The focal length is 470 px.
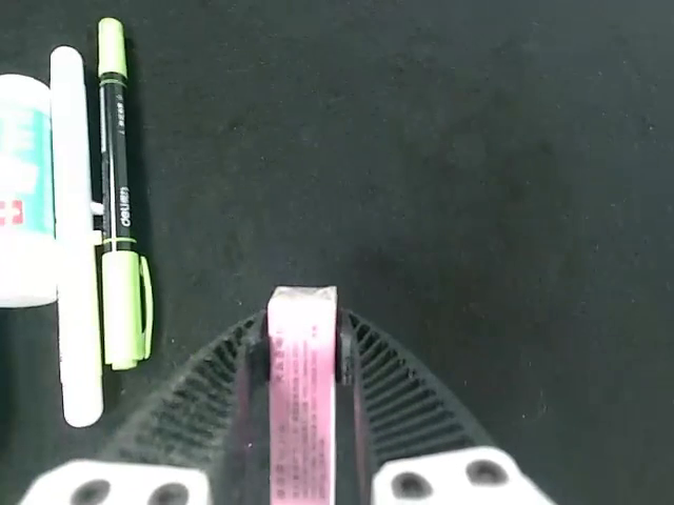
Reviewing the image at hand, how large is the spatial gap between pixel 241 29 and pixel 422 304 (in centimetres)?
14.6

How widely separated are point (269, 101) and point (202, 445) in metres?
0.160

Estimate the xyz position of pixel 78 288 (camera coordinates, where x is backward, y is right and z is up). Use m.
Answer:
(-0.165, -0.094, -0.012)

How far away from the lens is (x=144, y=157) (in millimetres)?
191

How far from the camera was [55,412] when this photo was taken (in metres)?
0.165

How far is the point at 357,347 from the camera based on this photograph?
4.59 inches

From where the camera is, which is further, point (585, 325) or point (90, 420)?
point (585, 325)

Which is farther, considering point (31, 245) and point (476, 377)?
point (476, 377)

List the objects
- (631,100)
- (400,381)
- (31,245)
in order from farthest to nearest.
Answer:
(631,100) → (31,245) → (400,381)

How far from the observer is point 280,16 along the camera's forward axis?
22.0 cm

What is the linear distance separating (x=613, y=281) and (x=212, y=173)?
18.7cm

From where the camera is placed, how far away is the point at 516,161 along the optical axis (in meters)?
0.227

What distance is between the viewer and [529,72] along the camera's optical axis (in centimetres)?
24.2

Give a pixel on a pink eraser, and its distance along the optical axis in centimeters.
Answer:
(302,404), 12.4 centimeters

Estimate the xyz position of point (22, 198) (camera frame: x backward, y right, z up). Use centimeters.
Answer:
(-16.0, -10.9, 1.8)

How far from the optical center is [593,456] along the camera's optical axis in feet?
0.651

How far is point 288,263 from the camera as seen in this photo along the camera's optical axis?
0.633ft

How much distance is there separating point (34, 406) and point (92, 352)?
28mm
